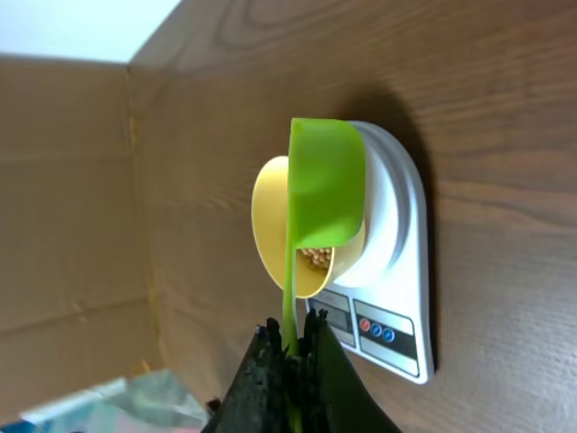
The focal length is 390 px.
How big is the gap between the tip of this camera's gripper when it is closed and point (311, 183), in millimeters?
49

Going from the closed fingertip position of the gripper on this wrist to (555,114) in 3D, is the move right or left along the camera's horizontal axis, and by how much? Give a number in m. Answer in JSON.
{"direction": "right", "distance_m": 0.159}

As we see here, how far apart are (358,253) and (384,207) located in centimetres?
4.2

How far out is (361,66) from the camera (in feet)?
1.135

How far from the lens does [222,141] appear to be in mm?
585

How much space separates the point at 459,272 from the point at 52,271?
3.022ft

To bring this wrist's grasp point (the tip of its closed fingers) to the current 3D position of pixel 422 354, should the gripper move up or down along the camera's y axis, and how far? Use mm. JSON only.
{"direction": "down", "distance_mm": 76}

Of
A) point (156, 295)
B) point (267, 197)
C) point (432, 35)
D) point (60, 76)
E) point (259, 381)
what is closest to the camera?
point (259, 381)

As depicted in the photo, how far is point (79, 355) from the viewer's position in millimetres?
953

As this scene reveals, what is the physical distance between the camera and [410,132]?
314 mm

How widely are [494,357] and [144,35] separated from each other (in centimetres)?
83.6

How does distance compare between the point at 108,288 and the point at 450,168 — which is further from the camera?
the point at 108,288

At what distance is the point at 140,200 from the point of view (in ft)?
3.291

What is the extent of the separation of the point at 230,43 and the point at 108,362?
858mm

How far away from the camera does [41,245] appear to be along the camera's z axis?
34.94 inches

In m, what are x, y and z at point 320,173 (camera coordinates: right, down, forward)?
(0.009, -0.013, 0.115)

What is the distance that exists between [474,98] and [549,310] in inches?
5.80

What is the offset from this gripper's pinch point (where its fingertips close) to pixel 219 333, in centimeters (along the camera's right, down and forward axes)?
(-12.3, 17.7, 60.8)

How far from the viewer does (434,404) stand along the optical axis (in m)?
0.332

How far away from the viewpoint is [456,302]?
0.987 ft

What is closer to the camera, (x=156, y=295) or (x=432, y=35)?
(x=432, y=35)

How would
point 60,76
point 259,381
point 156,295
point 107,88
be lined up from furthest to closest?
point 156,295 > point 107,88 > point 60,76 > point 259,381

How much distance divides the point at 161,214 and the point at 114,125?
27.1 centimetres

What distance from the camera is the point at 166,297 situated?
0.951 metres

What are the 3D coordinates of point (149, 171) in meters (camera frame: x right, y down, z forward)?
(-0.331, -0.108, 0.923)

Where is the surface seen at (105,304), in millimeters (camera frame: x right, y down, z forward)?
(-464, 224, 978)

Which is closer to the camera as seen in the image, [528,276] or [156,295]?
[528,276]
